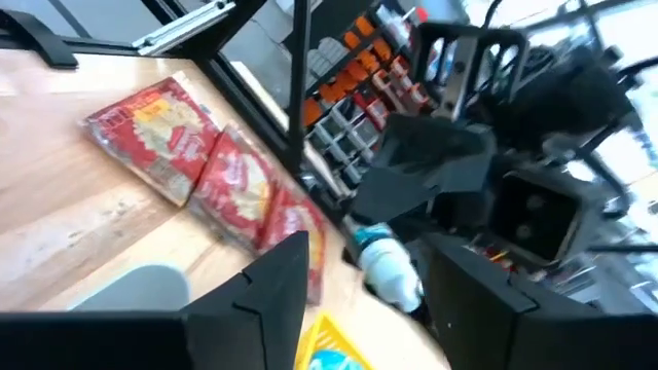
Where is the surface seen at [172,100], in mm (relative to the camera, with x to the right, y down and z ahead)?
(-178, -97, 372)

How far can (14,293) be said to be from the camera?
0.176m

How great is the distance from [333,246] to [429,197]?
36.7cm

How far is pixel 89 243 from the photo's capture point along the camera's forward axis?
0.729ft

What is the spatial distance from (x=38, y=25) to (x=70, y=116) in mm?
96

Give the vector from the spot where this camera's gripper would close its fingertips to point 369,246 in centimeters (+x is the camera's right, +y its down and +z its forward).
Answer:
(0.4, 0.3, 1.1)

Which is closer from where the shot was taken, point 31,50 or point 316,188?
point 31,50

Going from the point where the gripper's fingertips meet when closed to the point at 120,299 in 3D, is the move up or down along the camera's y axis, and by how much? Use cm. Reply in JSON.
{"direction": "down", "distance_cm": 3.2}

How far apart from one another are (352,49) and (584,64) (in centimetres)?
228.2

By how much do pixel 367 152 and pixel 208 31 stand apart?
5.477ft

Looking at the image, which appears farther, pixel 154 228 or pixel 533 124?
pixel 154 228

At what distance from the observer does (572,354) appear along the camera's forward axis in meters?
0.047

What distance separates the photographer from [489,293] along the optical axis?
0.066 metres

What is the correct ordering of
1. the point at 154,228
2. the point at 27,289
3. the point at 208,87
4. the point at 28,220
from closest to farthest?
the point at 27,289, the point at 28,220, the point at 154,228, the point at 208,87

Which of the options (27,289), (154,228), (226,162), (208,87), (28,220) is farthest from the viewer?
(208,87)

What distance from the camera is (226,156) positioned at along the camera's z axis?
387mm

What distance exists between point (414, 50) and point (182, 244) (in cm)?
23.7

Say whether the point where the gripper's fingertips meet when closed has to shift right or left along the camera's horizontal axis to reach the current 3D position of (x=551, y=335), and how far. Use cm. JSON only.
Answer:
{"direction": "right", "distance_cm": 2.3}

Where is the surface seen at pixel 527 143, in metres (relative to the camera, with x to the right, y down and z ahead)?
(0.140, -0.031, 0.233)

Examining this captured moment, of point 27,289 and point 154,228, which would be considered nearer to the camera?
point 27,289

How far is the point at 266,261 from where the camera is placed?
80 mm

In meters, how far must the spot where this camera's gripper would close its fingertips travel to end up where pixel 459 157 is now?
0.078

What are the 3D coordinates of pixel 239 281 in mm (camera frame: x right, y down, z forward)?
(-19, 20, 70)

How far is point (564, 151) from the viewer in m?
0.220

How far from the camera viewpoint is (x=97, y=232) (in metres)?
0.230

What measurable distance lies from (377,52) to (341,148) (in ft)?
2.351

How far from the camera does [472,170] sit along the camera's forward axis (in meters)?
0.161
